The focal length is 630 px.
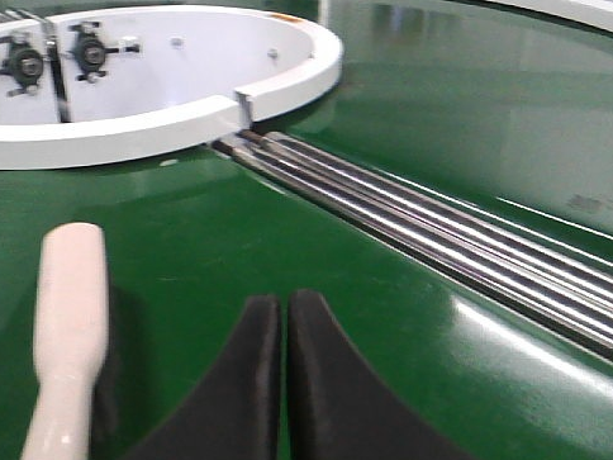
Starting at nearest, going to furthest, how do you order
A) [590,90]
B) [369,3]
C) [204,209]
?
[204,209]
[590,90]
[369,3]

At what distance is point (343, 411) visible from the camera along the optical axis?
0.079 m

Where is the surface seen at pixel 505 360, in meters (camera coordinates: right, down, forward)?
(0.119, 0.078, 0.392)

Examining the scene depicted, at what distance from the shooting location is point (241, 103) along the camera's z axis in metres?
0.681

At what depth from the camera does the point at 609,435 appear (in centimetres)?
34.5

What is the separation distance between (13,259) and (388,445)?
0.474 m

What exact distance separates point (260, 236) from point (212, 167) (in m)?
0.138

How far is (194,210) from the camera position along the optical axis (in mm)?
547

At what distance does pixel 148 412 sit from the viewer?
1.170 ft

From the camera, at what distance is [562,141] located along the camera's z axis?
67.9 centimetres

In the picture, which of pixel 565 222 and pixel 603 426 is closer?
pixel 603 426

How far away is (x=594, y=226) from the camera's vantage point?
1.732ft

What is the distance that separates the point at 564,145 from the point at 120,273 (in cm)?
47.0

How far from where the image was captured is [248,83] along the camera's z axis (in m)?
1.082

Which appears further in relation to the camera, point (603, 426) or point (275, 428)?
point (603, 426)

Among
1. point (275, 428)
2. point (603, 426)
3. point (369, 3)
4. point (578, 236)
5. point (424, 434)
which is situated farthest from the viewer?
point (369, 3)

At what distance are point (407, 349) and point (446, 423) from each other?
0.059 m

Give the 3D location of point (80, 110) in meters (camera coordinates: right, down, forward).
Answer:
(-0.403, -0.212, 1.096)

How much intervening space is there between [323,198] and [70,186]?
0.782 feet

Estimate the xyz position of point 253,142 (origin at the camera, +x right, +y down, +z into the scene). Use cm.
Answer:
(-5.7, -9.5, 67.8)

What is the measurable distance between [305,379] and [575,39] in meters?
1.091

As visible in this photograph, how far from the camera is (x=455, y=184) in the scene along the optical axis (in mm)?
597
